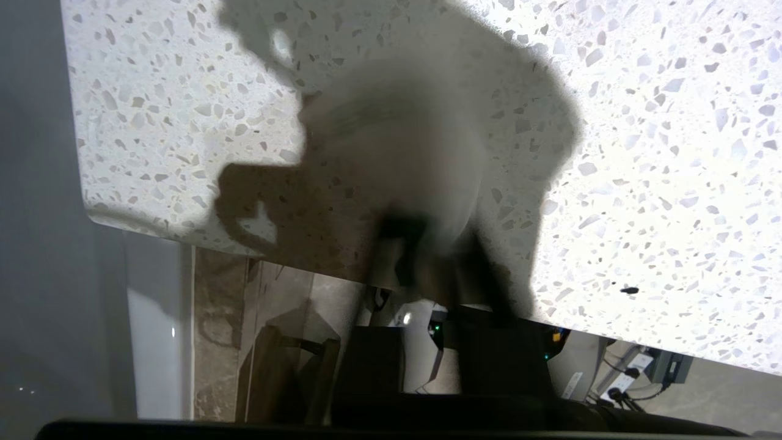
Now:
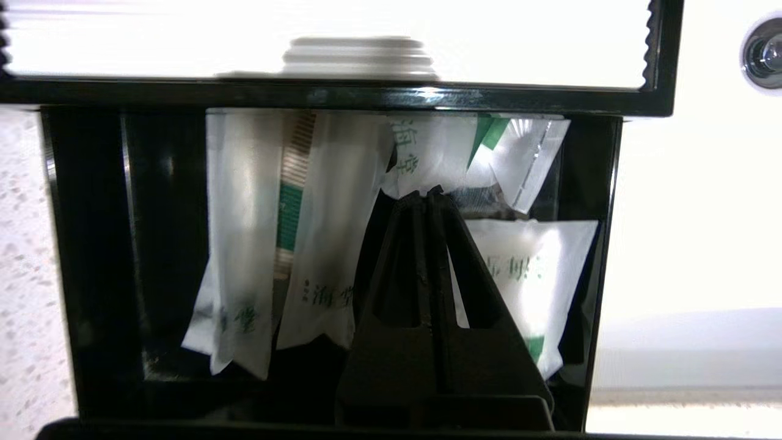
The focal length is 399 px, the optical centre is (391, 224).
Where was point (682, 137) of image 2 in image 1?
out of view
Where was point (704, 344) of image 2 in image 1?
out of view
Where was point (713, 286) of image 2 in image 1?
out of view
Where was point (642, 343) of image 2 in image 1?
out of view
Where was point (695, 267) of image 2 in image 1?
out of view
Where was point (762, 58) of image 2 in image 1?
out of view
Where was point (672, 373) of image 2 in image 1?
out of view
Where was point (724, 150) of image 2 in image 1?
out of view
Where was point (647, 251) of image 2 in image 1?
out of view
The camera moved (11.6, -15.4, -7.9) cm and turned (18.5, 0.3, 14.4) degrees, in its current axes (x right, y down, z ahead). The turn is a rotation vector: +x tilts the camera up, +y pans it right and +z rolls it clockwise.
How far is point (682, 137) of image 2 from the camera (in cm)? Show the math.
Match in image 1: out of view, so can't triangulate
Depth by eye ≈ 32.9 cm
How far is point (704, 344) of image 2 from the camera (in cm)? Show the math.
Match in image 1: out of view, so can't triangulate
Depth by eye ≈ 28.1 cm
